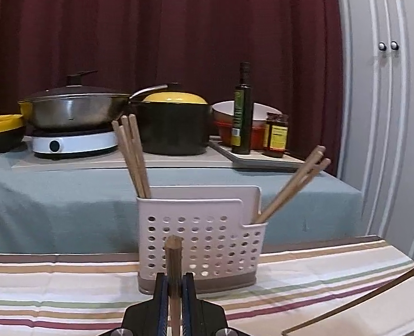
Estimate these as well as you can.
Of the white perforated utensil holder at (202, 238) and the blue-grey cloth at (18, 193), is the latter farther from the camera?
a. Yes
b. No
a. Yes
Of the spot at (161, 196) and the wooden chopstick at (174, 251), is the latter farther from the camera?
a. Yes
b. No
b. No
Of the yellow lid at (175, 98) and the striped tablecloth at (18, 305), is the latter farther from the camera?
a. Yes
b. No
b. No
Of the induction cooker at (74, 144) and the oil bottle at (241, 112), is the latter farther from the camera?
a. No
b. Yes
b. Yes
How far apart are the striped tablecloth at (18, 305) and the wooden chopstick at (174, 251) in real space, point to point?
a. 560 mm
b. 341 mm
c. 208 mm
b. 341 mm
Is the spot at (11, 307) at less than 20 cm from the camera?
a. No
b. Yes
a. No
